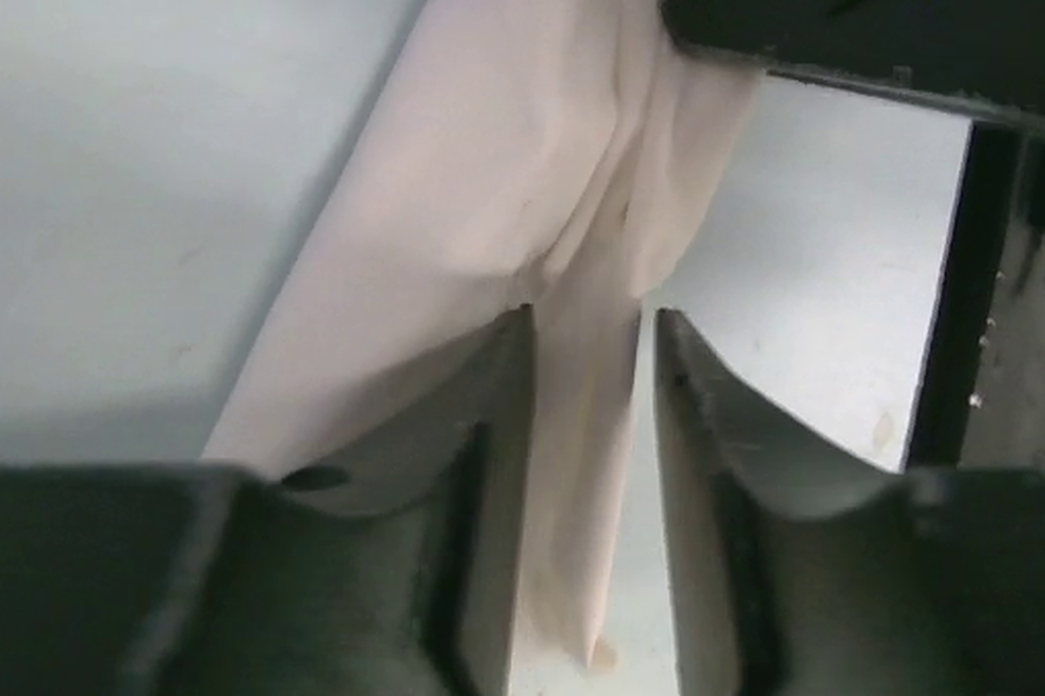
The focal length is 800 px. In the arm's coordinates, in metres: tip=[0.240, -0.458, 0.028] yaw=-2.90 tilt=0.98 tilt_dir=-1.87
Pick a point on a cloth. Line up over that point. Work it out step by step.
Cloth: at (536, 165)
Spot straight below the gripper: (553, 319)
Error right in the picture: about -0.006 m
Error up in the picture: about 0.031 m
Picture right, in the arm's axes = (cos(yaw), sin(yaw)) = (cos(-2.90), sin(-2.90)) = (-0.971, -0.239)
Picture up, in the arm's axes = (-sin(yaw), cos(yaw)) = (0.239, -0.971)
Move = error right * picture right + error up * picture up = -0.006 * (-0.971, -0.239) + 0.031 * (0.239, -0.971) = (0.013, -0.029) m
Goal = tip + move = (0.240, -0.458) + (0.013, -0.029) = (0.253, -0.487) m
Length of the move = sqrt(0.013^2 + (-0.029)^2) = 0.032 m
Lined up before moving (within 0.02 m)? 0.032 >= 0.02, so no
